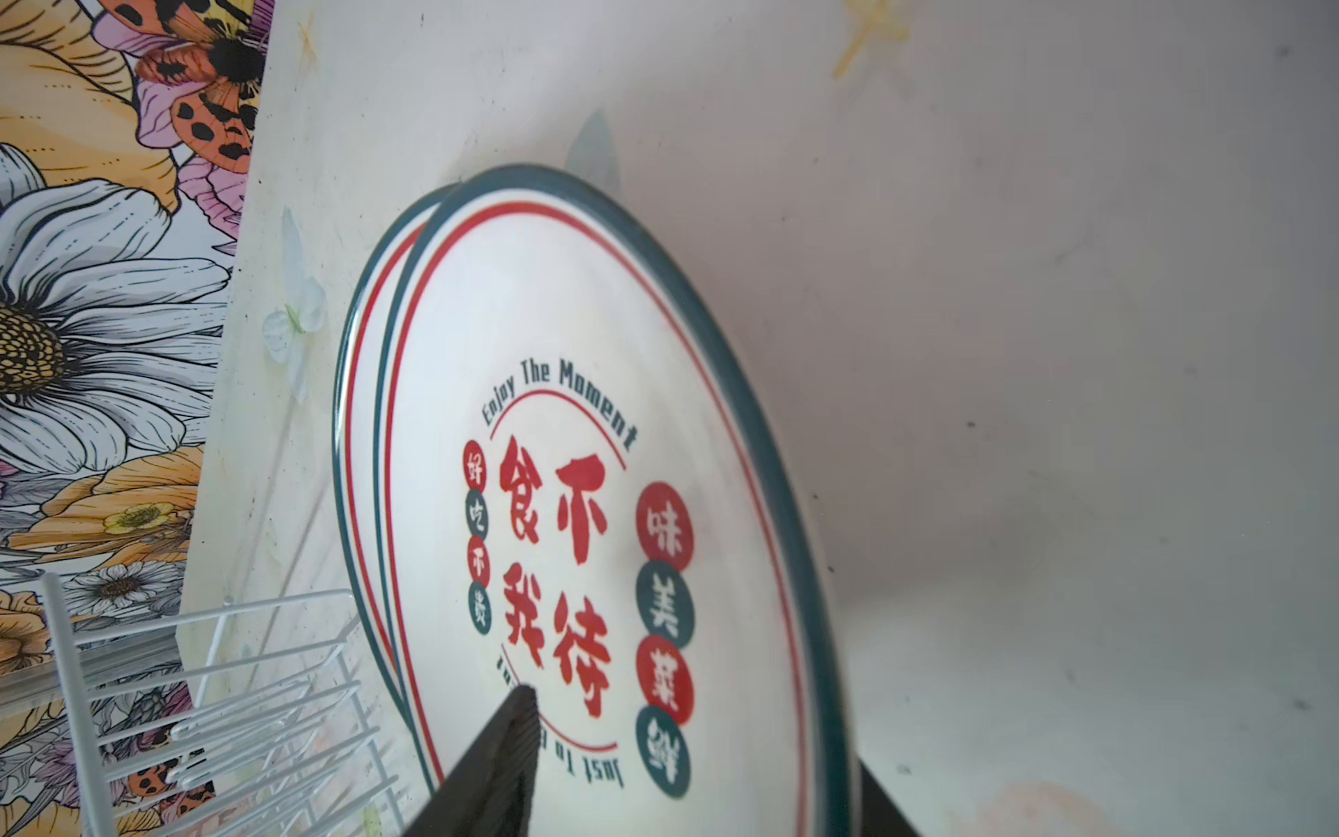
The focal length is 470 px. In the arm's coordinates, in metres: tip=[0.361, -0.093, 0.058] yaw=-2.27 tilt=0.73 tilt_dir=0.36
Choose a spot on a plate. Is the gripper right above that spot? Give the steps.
Plate: pixel (597, 556)
Where the gripper would land: (706, 660)
Error right in the picture ≈ -0.038 m
Error up in the picture ≈ 0.015 m
Picture right, in the arm's axes = (cos(yaw), sin(yaw)) = (cos(-2.27), sin(-2.27)) = (-0.644, -0.765)
Picture up, in the arm's axes = (-sin(yaw), cos(yaw)) = (0.765, -0.644)
Move = error right × picture right + error up × picture up = -0.038 × (-0.644, -0.765) + 0.015 × (0.765, -0.644) = (0.036, 0.019) m
New position = tip + move = (0.361, -0.093) + (0.036, 0.019) = (0.397, -0.074) m
Length of the move = √(0.036² + 0.019²) = 0.041 m
Lined up (within 0.02 m)? 0.041 ≥ 0.02, so no
